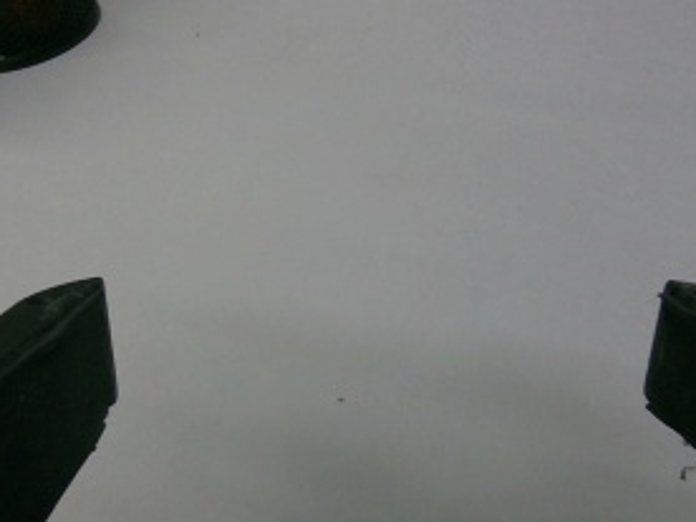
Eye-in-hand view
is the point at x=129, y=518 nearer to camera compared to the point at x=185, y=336 Yes
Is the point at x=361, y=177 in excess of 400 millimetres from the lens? No
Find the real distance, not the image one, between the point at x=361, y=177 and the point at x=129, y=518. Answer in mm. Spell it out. One hundred twenty-six millimetres
